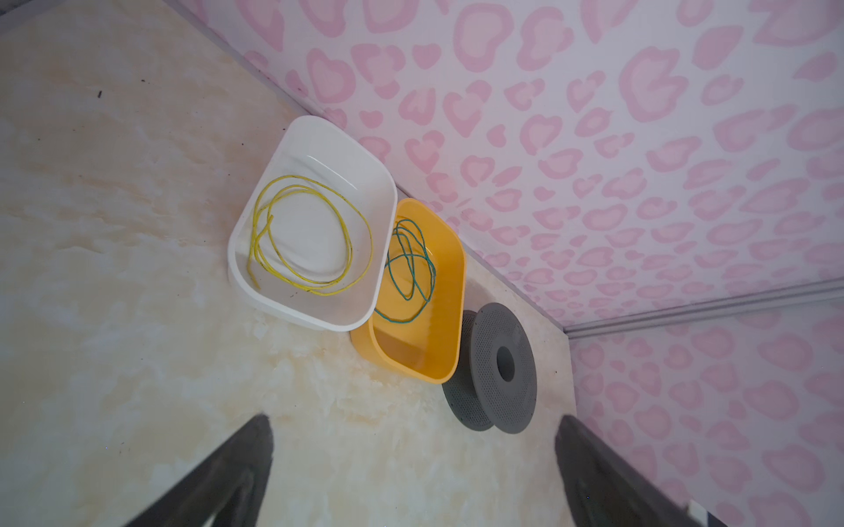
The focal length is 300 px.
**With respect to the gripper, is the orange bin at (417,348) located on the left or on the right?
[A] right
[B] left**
A

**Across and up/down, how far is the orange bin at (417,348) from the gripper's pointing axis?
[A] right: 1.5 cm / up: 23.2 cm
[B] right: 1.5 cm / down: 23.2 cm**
B

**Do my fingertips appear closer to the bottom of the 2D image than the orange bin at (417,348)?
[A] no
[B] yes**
B

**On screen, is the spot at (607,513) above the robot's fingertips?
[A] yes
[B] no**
B

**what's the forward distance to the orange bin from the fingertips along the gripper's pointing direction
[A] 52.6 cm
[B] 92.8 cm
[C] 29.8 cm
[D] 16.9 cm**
C

